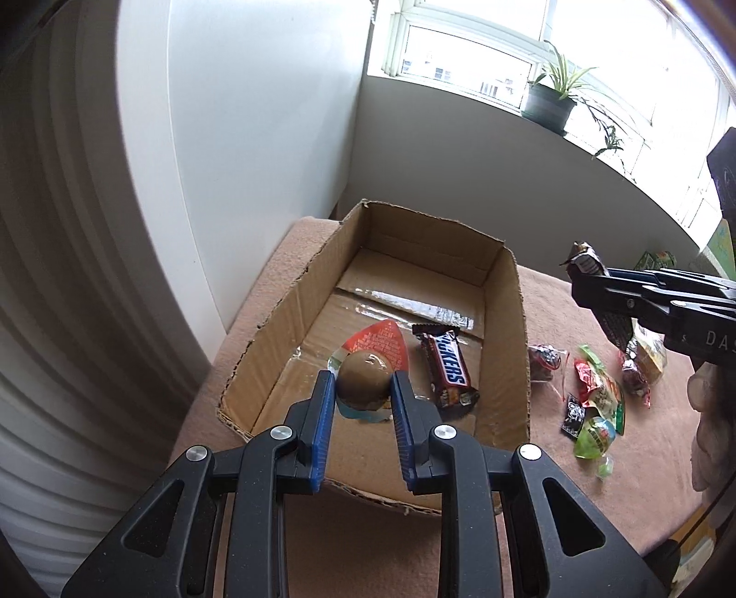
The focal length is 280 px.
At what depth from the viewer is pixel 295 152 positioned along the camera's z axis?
29.8 cm

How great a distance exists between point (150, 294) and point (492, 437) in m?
0.242

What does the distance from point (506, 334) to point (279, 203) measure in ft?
0.886

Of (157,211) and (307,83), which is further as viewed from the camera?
(307,83)

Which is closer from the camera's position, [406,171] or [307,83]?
[307,83]

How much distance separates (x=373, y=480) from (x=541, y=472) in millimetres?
128

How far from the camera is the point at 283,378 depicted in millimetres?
196

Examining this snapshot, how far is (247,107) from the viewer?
166mm

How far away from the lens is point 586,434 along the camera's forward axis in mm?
177

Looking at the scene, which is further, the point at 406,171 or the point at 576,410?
the point at 406,171

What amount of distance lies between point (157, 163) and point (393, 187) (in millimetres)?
690

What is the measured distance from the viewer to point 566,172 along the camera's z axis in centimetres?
56.6

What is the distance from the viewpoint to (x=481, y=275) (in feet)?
0.959

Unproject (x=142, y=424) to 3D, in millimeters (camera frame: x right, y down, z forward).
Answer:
(-273, 148, 248)

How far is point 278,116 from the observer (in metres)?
0.224

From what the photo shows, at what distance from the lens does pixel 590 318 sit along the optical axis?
304 mm

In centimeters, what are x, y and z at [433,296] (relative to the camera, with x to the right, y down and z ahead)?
(7.1, -0.8, 27.8)

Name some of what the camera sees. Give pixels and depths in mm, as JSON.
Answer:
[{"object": "cardboard box", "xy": [285, 318], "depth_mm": 182}, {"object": "brown jelly cup", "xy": [364, 380], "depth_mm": 113}]
